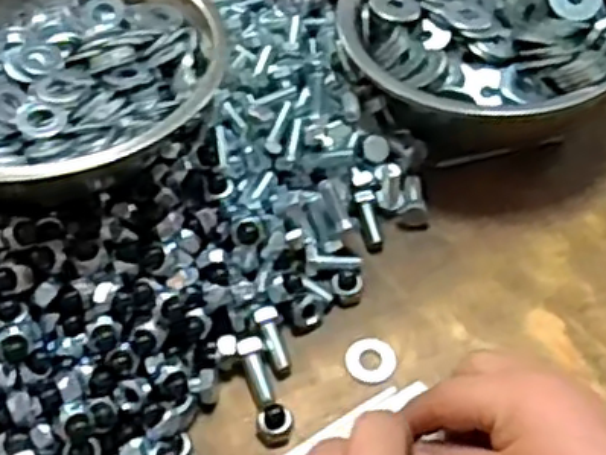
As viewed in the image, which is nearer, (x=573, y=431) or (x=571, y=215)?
(x=573, y=431)

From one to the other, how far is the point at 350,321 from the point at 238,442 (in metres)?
0.086

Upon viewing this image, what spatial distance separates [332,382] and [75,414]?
0.125 metres

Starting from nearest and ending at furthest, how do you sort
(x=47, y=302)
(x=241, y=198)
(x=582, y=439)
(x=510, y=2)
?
1. (x=582, y=439)
2. (x=47, y=302)
3. (x=241, y=198)
4. (x=510, y=2)

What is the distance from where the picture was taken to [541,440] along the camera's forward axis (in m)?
0.343

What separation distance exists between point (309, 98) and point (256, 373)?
0.164 meters

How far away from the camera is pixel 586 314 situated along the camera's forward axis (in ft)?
1.563

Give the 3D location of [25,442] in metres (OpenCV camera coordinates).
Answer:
(-0.121, 0.093, 0.398)

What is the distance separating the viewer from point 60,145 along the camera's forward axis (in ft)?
1.365

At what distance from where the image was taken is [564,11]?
1.743ft

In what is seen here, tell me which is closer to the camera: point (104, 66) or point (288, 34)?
point (104, 66)

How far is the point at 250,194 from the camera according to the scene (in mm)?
482

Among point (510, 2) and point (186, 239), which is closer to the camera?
point (186, 239)

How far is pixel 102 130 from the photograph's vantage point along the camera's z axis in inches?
16.68

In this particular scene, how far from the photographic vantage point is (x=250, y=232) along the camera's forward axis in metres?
0.459

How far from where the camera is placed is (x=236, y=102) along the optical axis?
0.517 meters

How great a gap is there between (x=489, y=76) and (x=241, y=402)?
0.224 meters

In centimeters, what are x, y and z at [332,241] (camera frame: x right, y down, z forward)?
(1.6, 0.7, 49.0)

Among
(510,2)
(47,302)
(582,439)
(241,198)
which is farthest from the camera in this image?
(510,2)

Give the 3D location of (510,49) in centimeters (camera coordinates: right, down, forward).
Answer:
(12.0, -10.3, 51.9)

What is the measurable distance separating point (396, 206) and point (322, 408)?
13.2 centimetres

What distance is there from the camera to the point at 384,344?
0.462 metres
